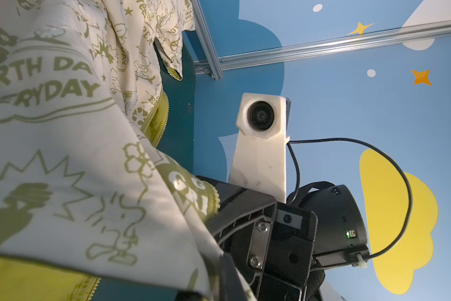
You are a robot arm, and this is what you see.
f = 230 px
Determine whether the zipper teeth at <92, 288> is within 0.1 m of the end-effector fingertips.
No.

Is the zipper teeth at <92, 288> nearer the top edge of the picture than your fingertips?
No.

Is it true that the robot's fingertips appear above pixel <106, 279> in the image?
Yes.

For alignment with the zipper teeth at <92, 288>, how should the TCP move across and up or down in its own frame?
Left 0.137 m and down 0.185 m.

